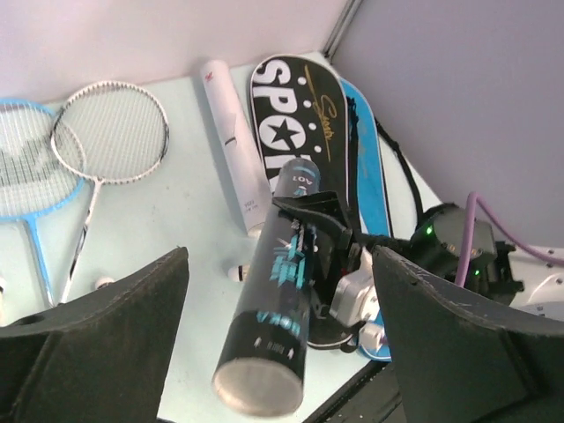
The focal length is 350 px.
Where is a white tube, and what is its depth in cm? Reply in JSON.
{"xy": [245, 166], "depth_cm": 64.3}
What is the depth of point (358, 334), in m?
0.326
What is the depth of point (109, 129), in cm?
64.2
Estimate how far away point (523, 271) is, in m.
0.375
